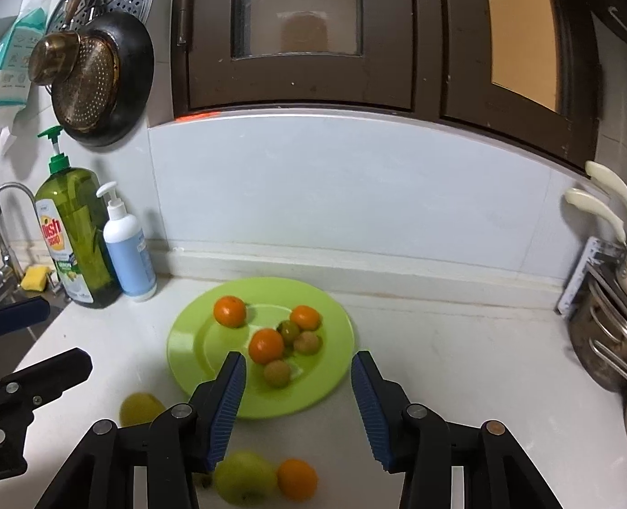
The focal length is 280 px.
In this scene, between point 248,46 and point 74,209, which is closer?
point 74,209

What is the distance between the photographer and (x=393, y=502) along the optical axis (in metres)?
0.16

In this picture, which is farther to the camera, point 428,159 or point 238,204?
point 238,204

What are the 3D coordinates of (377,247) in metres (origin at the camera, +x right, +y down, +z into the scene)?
(0.090, -0.010, 0.386)

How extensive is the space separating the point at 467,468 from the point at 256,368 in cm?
25.4

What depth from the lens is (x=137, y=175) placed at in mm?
357

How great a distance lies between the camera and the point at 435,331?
34.5 centimetres

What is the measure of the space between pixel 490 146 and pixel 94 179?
21.53 inches

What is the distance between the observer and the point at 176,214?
0.39 meters

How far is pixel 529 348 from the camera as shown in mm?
308

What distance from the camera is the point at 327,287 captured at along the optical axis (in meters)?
0.41

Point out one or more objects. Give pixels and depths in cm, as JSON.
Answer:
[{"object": "green apple", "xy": [245, 477], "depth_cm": 14.6}, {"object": "orange", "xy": [297, 479], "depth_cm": 16.1}, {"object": "lime-green plate", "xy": [186, 347], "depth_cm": 28.5}]

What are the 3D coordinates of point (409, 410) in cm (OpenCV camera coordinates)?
(3.1, 4.7, 7.3)

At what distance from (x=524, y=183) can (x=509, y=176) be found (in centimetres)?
3.0

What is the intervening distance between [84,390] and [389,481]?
34.7cm

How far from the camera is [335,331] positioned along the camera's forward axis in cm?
31.8

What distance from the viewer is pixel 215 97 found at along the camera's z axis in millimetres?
357
